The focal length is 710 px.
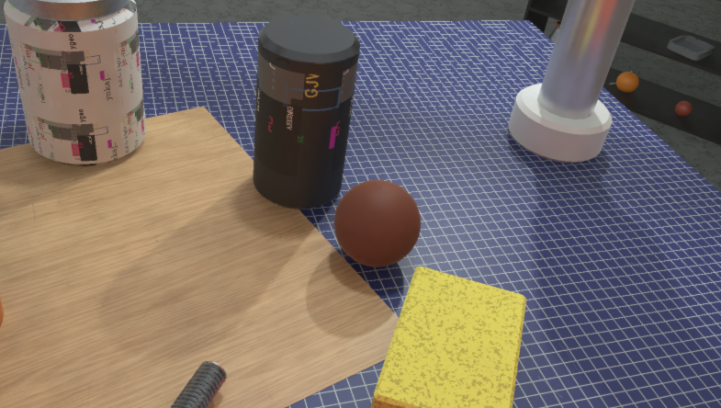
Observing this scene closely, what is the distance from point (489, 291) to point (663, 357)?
0.120 m

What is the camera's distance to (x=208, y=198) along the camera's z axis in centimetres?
50.7

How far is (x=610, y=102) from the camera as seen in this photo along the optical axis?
708 mm

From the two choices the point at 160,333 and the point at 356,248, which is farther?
the point at 356,248

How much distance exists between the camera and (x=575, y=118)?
0.596 meters

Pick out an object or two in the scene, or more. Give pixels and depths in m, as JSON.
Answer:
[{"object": "ball", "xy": [377, 222], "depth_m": 0.434}, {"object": "sponge", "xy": [450, 357], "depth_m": 0.381}, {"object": "can", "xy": [303, 109], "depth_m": 0.455}]

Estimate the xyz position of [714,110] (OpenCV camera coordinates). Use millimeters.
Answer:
(1113, -293, 2228)

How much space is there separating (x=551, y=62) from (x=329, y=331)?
31.2cm

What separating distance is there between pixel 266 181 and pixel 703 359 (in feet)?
1.010

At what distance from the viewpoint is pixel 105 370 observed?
14.92 inches

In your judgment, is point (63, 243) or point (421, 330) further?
point (63, 243)

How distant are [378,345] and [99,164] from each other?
0.829 ft

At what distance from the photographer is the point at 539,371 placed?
41.7cm

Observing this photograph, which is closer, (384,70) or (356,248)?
(356,248)

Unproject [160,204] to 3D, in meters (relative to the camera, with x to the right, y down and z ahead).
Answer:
(-0.140, 0.000, 0.495)

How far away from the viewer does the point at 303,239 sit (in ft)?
1.589

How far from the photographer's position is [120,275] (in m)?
0.436

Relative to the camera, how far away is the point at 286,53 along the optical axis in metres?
0.437
